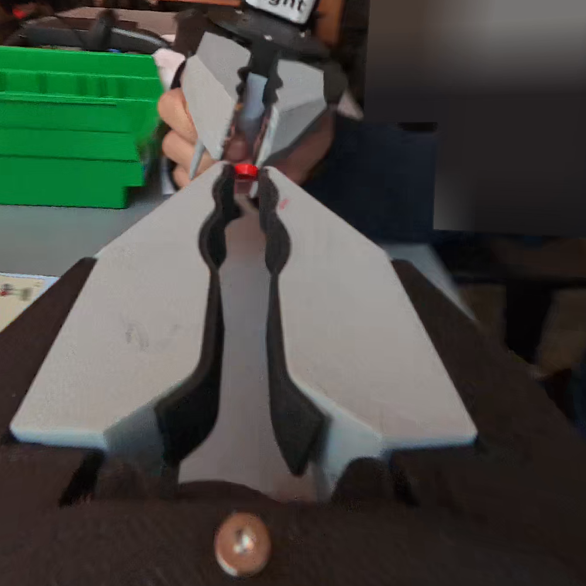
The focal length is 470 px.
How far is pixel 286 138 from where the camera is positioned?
0.17 m

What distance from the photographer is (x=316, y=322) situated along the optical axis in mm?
84

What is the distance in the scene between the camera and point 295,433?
0.259ft

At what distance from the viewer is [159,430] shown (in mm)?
70

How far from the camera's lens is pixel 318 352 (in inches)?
3.13

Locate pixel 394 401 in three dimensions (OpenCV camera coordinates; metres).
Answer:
(0.014, 0.015, 0.074)

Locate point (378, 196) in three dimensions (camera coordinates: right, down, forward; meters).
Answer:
(0.066, -0.080, 0.376)

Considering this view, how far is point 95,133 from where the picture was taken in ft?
1.17

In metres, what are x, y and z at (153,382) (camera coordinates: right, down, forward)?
(-0.021, 0.013, 0.072)

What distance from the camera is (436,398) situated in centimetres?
7.5

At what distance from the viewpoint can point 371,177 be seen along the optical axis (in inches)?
14.40

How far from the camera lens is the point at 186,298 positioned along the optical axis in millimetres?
86
